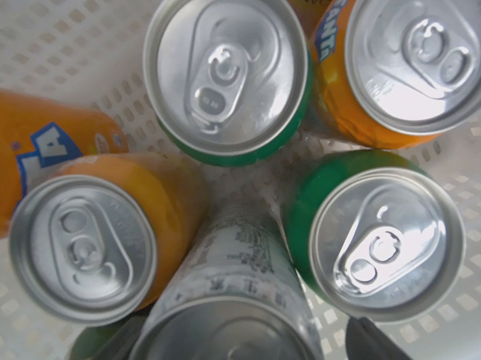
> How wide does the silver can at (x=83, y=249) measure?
Close to 5.3 centimeters.
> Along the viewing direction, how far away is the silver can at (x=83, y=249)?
Looks like 9.5 centimeters.
